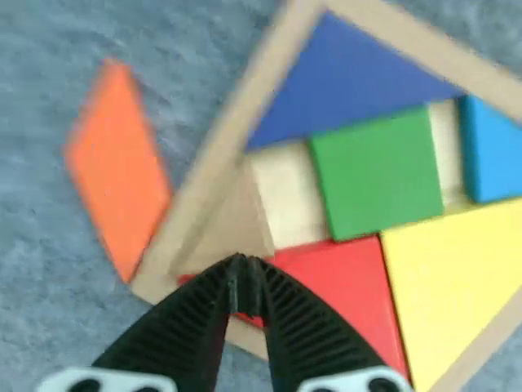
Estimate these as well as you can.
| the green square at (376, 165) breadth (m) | 0.04 |
